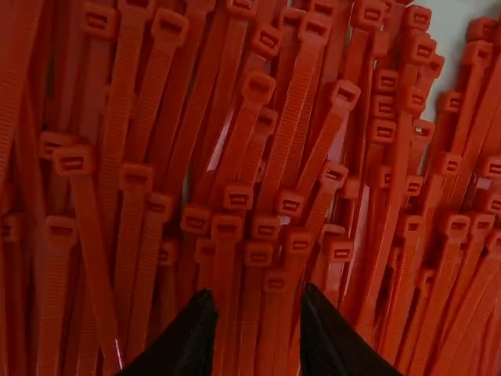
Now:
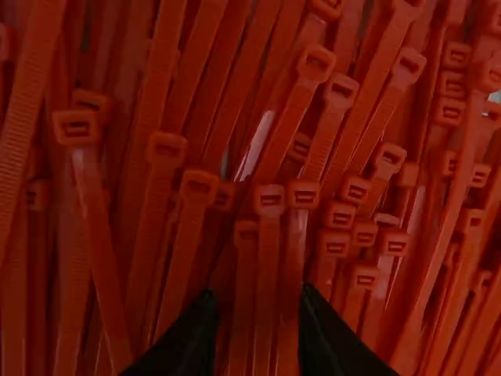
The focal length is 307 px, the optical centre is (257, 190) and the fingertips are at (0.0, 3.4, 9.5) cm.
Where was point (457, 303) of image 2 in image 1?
[404, 301]
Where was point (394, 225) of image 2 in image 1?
[340, 234]
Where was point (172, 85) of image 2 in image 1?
[131, 123]
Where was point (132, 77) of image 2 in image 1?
[95, 118]
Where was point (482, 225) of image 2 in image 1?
[421, 229]
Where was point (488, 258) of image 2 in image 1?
[430, 258]
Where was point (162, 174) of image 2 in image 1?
[133, 199]
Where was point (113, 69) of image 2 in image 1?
[76, 112]
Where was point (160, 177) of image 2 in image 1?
[132, 202]
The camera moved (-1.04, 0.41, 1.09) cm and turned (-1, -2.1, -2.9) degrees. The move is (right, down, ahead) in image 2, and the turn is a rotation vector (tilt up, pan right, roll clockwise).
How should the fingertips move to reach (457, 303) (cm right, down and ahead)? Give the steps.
In image 1: (404, 301)
Lens distortion: small
Corrected for the turn = (404, 301) rotated by (1, 2.1, 2.9) degrees = (411, 305)
Parallax in x = 411 - 457 = -46 px
Pixels from centre = 411 - 257 = 154 px
Depth = (focal length * move right - pixels from centre * move ahead) / parallax = (307 * (-1.04) - 154 * 1.09) / (-46) = (-319.28 - 167.86) / (-46) = -487.14 / (-46) = 10.6 cm
Right of the camera = (x - centre x) * depth / focal length = (457 - 257) * 10.6 / 307 = 6.9 cm
Down from the camera = (y - centre y) * depth / focal length = (303 - 190) * 10.6 / 307 = 3.9 cm
Offset = (right, down, depth) - fingertips = (6.9, 3.9, 10.6) - (0.0, 3.4, 9.5) = (6.9, 0.5, 1.1) cm
If I closed now, would that point be between the fingertips? no
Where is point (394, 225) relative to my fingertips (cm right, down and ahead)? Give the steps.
In image 1: (340, 234)
Lens distortion: small
Corrected for the turn = (340, 234) rotated by (1, 2.1, 2.9) degrees = (350, 233)
Parallax in x = 350 - 394 = -44 px
Pixels from centre = 350 - 257 = 93 px
Depth = (focal length * move right - pixels from centre * move ahead) / parallax = (307 * (-1.04) - 93 * 1.09) / (-44) = (-319.28 - 101.37) / (-44) = -420.65 / (-44) = 9.6 cm
Right of the camera = (x - centre x) * depth / focal length = (394 - 257) * 9.6 / 307 = 4.3 cm
Down from the camera = (y - centre y) * depth / focal length = (225 - 190) * 9.6 / 307 = 1.1 cm
Offset = (right, down, depth) - fingertips = (4.3, 1.1, 9.6) - (0.0, 3.4, 9.5) = (4.3, -2.3, 0.1) cm
If I closed now, would that point be between the fingertips? no
